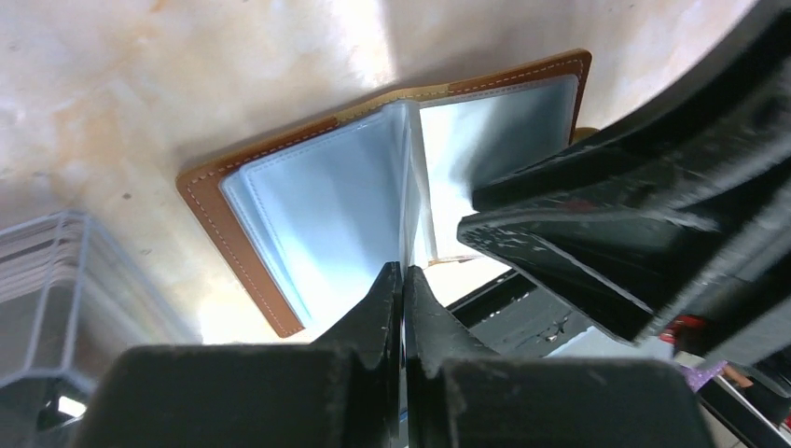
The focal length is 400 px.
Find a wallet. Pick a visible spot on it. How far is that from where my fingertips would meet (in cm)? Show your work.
Where the fingertips would meet: pixel (402, 276), depth ≈ 14.9 cm
Wallet: pixel (336, 198), depth ≈ 16.3 cm
Ahead = object depth − fingertip depth = 16.3 − 14.9 = 1.4 cm
Right of the fingertips ≈ -2.7 cm
Down from the fingertips ≈ -3.0 cm
Straight-line distance = √(ahead² + right² + down²) = √(1.4² + (-2.7)² + (-3.0)²) = 4.3 cm
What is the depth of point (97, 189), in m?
0.124
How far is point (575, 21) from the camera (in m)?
0.170
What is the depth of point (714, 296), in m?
0.121
